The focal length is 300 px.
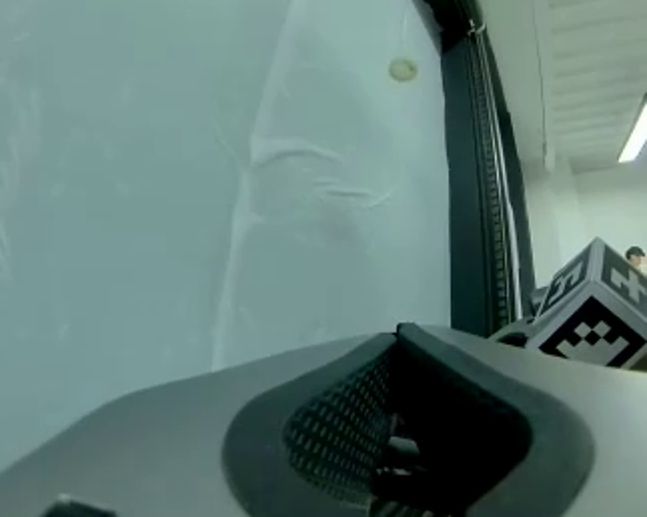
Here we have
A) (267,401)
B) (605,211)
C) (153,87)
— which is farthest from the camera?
(605,211)

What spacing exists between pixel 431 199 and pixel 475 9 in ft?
1.553

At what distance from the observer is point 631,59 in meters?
1.083

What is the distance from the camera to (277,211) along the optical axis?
0.180 metres

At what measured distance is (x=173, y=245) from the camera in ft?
0.432

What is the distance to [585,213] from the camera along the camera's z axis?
2.293 meters

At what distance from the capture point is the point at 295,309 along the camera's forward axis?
0.190 m

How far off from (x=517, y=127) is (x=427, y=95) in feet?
6.822

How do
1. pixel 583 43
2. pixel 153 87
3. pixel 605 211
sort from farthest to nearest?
pixel 605 211, pixel 583 43, pixel 153 87

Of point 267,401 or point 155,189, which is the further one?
point 155,189

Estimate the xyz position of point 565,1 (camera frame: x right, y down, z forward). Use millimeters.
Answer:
(1311, -1406, 930)

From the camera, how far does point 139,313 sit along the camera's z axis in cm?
12.0

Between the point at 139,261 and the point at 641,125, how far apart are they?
3.101 m

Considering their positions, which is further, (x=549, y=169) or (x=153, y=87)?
(x=549, y=169)

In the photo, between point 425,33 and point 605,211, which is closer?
point 425,33

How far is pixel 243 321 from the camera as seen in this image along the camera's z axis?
0.160m

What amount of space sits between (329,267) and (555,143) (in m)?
3.011

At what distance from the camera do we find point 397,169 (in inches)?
12.32

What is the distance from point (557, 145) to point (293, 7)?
3056 millimetres

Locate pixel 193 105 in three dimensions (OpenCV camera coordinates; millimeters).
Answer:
(-66, -71, 134)

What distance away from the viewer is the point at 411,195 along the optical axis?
34.0 centimetres

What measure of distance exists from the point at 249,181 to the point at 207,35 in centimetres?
8.3

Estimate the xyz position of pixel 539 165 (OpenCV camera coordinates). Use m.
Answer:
(2.062, -0.832, 2.316)
